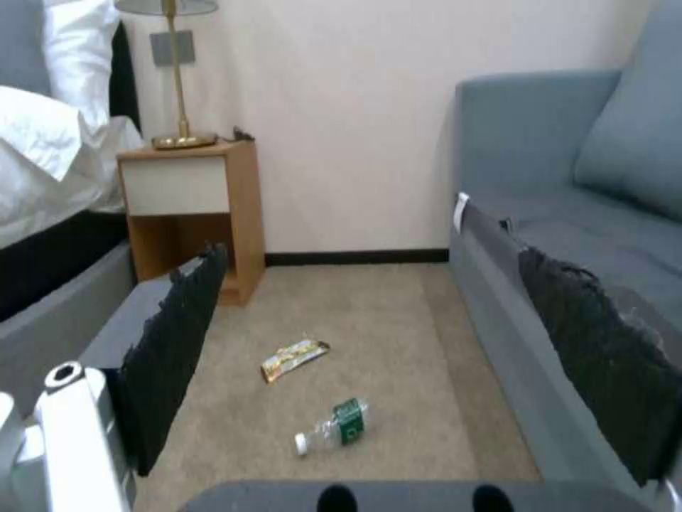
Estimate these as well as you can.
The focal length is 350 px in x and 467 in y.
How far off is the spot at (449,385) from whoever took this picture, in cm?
about 90.3 centimetres
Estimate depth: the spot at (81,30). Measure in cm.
about 125.4 centimetres
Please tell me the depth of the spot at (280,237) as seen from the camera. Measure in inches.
about 61.1 inches
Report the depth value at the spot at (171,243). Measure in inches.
about 57.5 inches
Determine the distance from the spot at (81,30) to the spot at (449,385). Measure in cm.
about 155.9 centimetres
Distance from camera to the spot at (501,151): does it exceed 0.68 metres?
yep
